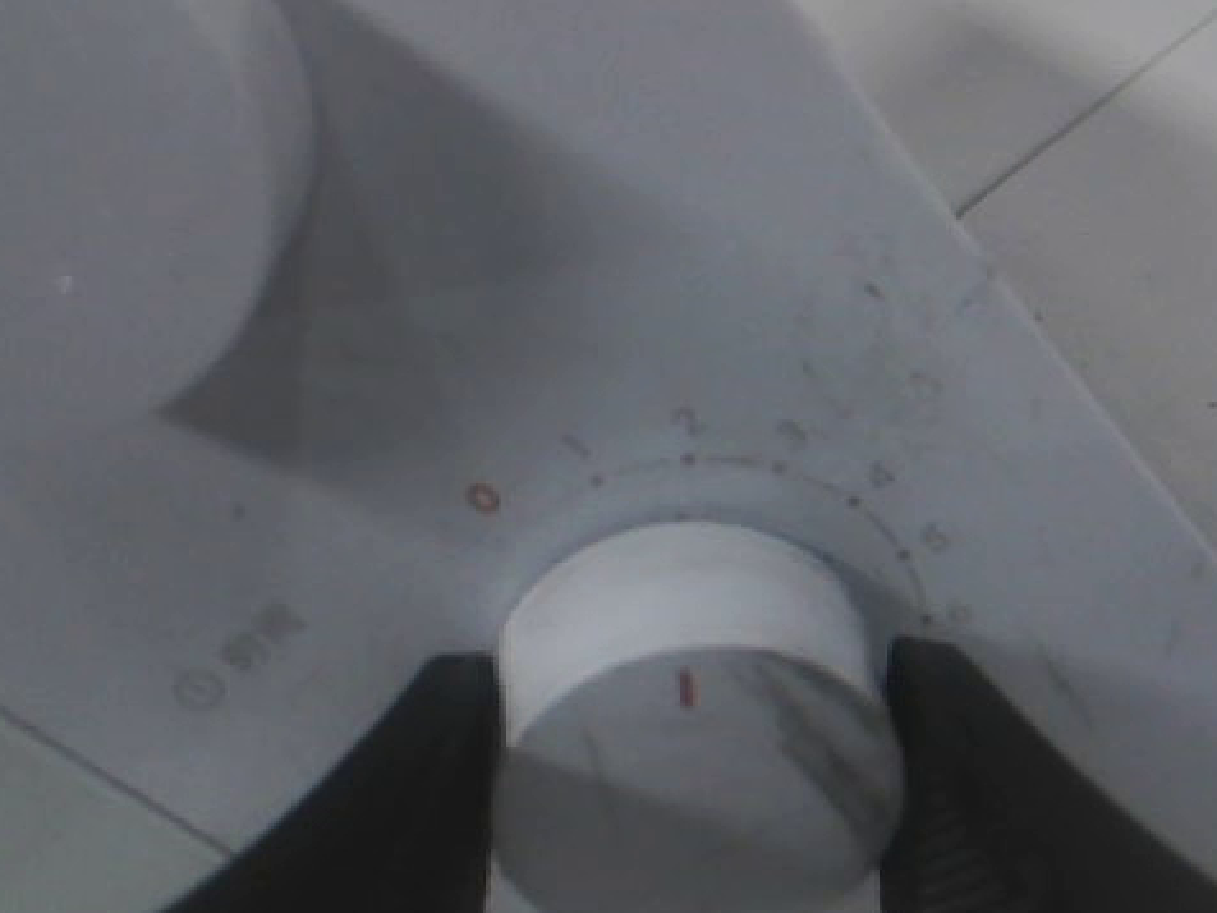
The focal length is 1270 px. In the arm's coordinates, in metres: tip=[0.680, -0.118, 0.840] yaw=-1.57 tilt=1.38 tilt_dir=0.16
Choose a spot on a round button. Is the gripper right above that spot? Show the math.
Round button: pixel (85, 101)
Spot straight below the gripper: (682, 745)
Gap right in the image ≈ 0.012 m, ignoring height (the point only appears left of the landing spot because of the viewpoint)
Gap up in the image ≈ -0.004 m
Image right, in the arm's axes = (cos(yaw), sin(yaw)) = (cos(-1.57), sin(-1.57)) = (0.001, -1.000)
Image up, in the arm's axes = (-sin(yaw), cos(yaw)) = (1.000, 0.001)
Move = gap right · image right + gap up · image up = 0.012 · (0.001, -1.000) + (-0.004) · (1.000, 0.001) = (-0.004, -0.012) m
Target = tip + move = (0.680, -0.118) + (-0.004, -0.012) = (0.676, -0.130) m
Length of the move = √((-0.004)² + (-0.012)²) = 0.013 m
Lined up (within 0.02 m)? 0.013 < 0.02, so yes
